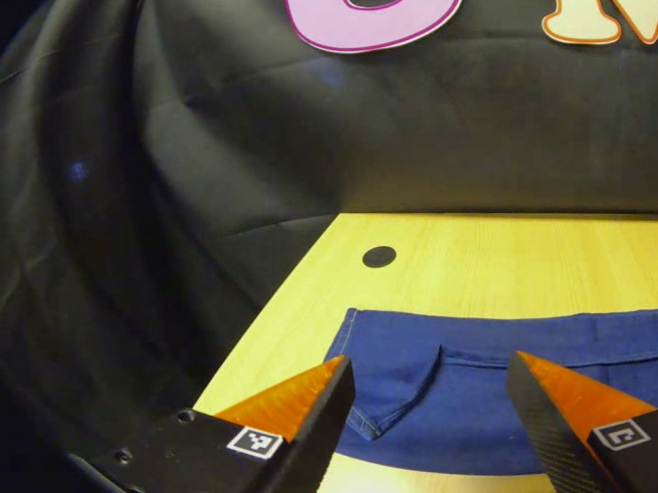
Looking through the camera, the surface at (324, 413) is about 10.7 centimeters away.
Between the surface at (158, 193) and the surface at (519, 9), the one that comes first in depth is the surface at (519, 9).
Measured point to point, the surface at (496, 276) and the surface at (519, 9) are 39.1 centimeters apart.
